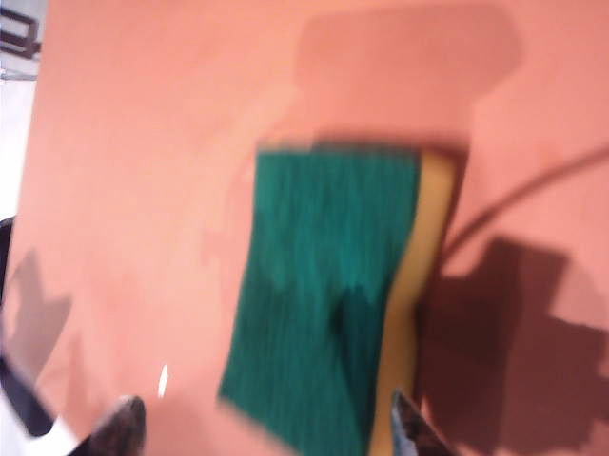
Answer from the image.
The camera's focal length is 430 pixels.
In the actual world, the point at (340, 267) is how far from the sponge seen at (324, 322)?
around 0.020 meters

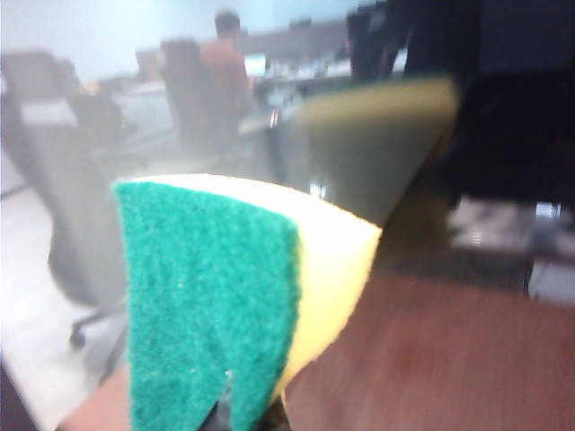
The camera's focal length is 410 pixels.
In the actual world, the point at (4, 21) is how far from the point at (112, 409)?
around 0.522 meters

